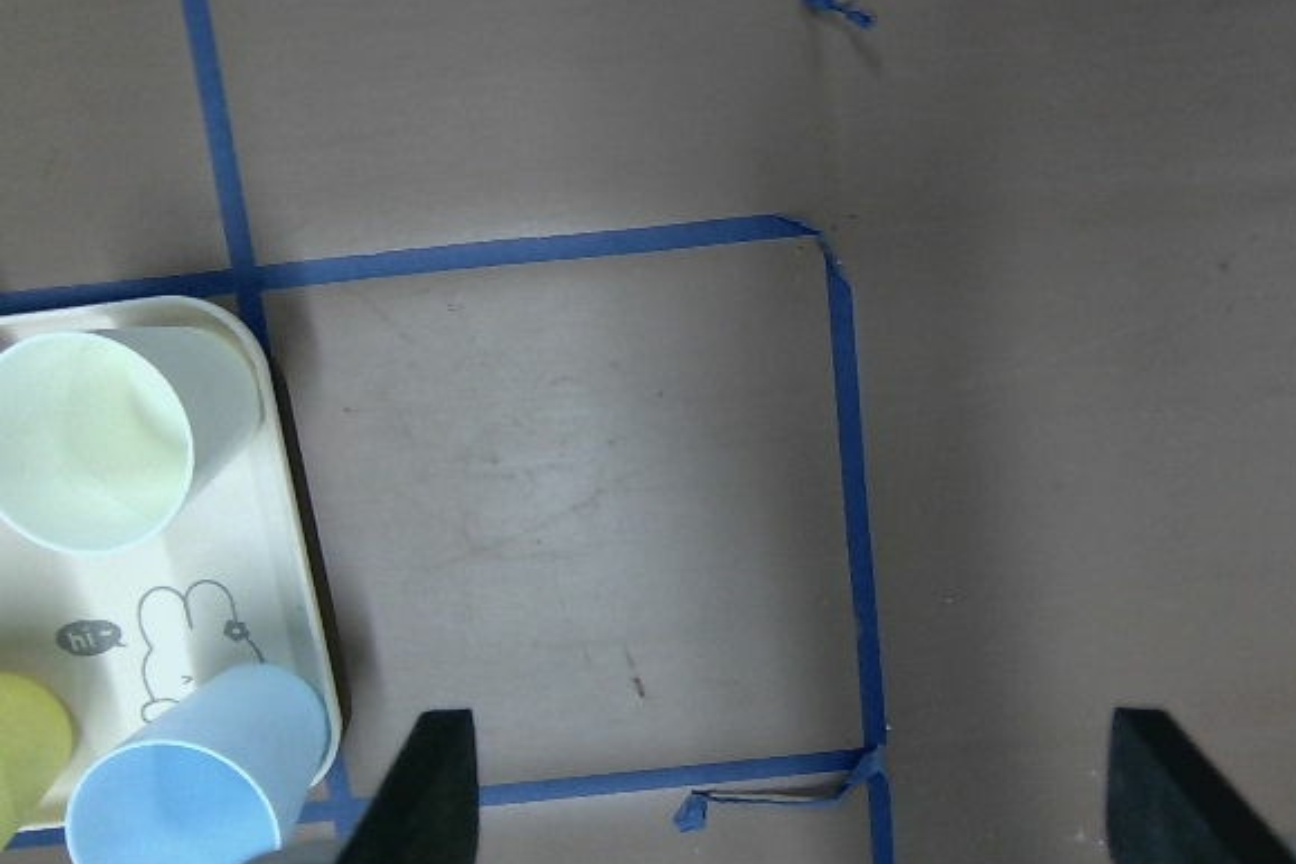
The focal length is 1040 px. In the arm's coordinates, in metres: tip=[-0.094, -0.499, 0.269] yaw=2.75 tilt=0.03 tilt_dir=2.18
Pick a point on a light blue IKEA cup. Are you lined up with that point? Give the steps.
Light blue IKEA cup: at (202, 791)
Going straight down, the gripper lands at: (739, 409)
Error right in the image ≈ -0.229 m
Error up in the image ≈ -0.154 m
Image right, in the arm's axes = (cos(yaw), sin(yaw)) = (cos(2.75), sin(2.75)) = (-0.924, 0.382)
Image up, in the arm's axes = (-sin(yaw), cos(yaw)) = (-0.382, -0.924)
Move = error right × image right + error up × image up = -0.229 × (-0.924, 0.382) + (-0.154) × (-0.382, -0.924) = (0.270, 0.055) m
New position = tip + move = (-0.094, -0.499) + (0.270, 0.055) = (0.176, -0.444) m
Distance to move = √(0.270² + 0.055²) = 0.276 m
Lined up (within 0.02 m)? 0.276 ≥ 0.02, so no
